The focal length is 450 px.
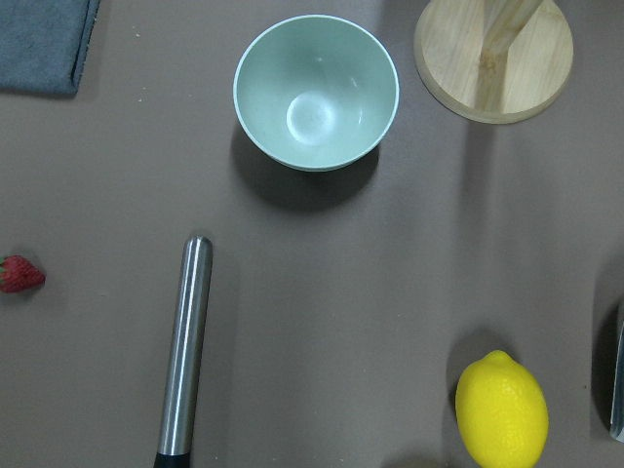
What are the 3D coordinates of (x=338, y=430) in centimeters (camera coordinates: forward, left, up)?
(37.1, -2.1, -16.3)

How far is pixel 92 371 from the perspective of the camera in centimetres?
37.9

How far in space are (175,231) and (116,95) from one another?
5.69 inches

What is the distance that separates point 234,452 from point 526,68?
1.393ft

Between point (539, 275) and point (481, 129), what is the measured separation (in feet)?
0.47

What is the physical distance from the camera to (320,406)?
37.4 cm

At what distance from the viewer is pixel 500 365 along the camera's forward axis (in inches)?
13.19

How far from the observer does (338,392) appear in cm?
37.6

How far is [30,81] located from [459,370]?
1.517 ft

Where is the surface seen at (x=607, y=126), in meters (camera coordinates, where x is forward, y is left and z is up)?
(0.419, -0.275, 0.099)

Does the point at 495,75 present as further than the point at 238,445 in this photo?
Yes

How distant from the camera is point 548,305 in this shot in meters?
0.39

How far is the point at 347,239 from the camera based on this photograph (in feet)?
1.31

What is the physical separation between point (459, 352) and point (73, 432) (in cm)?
32.8

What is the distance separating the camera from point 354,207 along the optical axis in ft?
1.33

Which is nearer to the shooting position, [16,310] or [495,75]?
[16,310]

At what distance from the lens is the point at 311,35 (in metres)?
0.39

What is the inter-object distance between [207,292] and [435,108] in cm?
26.6

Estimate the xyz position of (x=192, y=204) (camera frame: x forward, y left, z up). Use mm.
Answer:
(405, 108, 25)

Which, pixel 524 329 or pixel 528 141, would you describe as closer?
pixel 524 329

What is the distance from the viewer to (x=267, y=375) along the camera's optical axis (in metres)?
0.38
